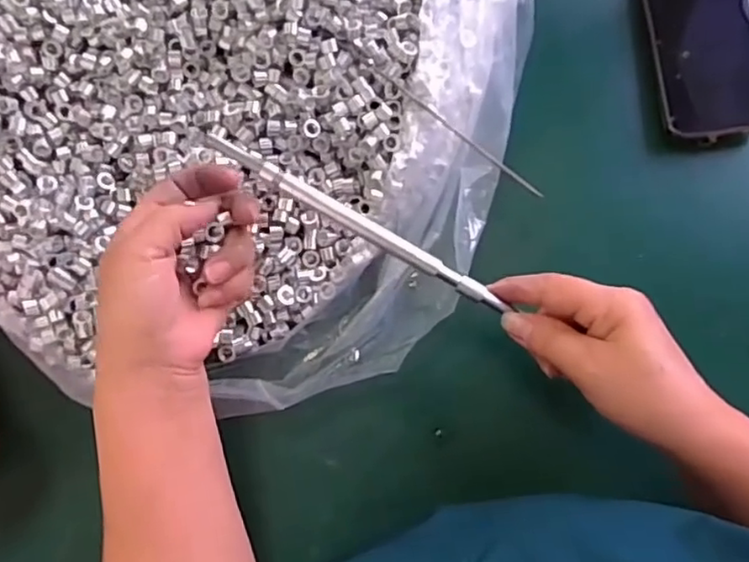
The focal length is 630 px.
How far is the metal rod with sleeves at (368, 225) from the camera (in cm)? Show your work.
Endpoints: (204, 137), (511, 312)
Actual size ≈ 20.7 cm
Size in the image = √((511 - 204)² + (312 - 137)²) = 353 px
Distance from the camera = focal length × actual size / size in the image = 630 × 20.7 / 353 = 36.9 cm
